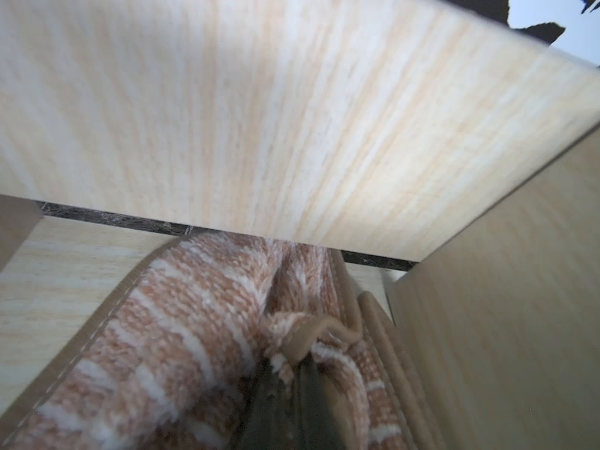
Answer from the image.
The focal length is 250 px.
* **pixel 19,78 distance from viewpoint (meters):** 0.055
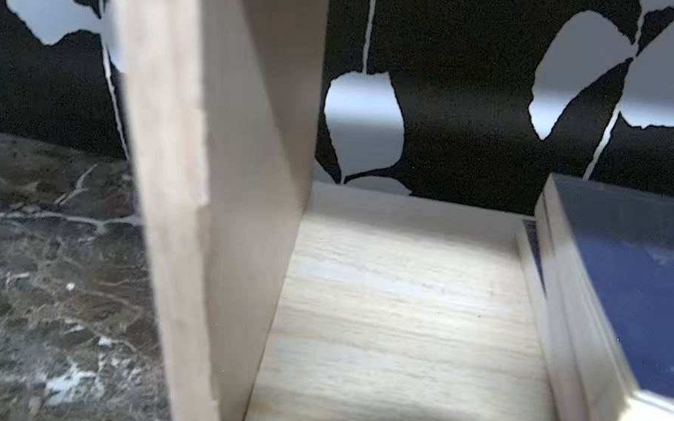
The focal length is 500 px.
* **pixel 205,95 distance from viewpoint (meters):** 0.074
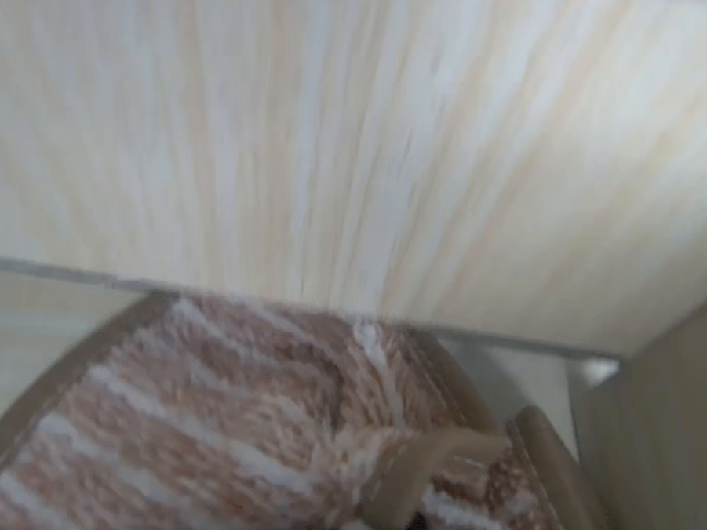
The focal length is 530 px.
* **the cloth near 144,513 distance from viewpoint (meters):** 0.097
